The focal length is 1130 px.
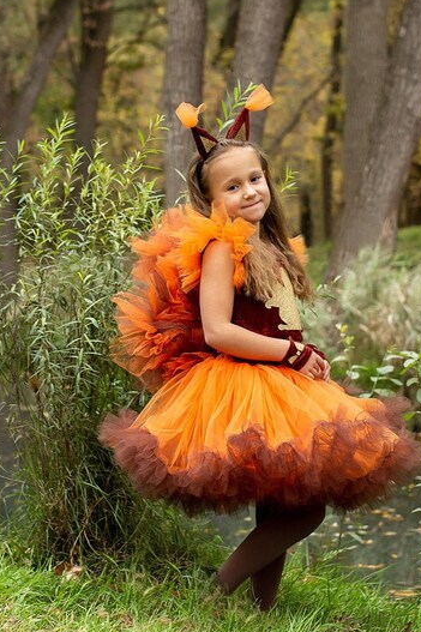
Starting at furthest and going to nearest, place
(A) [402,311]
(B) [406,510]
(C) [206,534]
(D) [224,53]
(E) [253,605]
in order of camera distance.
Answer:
(D) [224,53] → (A) [402,311] → (B) [406,510] → (C) [206,534] → (E) [253,605]

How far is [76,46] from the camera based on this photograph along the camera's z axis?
87.0 feet

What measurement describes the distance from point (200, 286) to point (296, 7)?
21.7m

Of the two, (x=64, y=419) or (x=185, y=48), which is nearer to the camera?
(x=64, y=419)

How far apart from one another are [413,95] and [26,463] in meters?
6.93

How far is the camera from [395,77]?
10.6 meters

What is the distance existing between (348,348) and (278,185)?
1055 millimetres

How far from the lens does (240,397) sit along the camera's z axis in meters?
3.90

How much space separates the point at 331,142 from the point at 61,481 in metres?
23.0

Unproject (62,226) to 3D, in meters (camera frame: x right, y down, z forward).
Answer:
(-0.62, -0.38, 4.75)

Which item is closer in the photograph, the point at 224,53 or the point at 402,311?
the point at 402,311

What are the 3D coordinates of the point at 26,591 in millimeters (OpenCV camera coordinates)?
(-678, 1020, 4198)

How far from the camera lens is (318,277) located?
51.3 feet

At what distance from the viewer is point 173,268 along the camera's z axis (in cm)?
421

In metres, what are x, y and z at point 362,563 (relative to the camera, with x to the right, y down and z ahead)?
(0.82, 1.33, 6.07)

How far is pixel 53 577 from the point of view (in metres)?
4.44

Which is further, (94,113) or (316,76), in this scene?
(316,76)

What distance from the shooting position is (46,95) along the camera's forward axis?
2684cm

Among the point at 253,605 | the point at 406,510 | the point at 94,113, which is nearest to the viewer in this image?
the point at 253,605

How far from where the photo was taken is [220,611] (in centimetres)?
410

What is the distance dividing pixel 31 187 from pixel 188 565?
1.79m

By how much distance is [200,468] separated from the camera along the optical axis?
3743mm

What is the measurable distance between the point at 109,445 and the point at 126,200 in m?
1.39
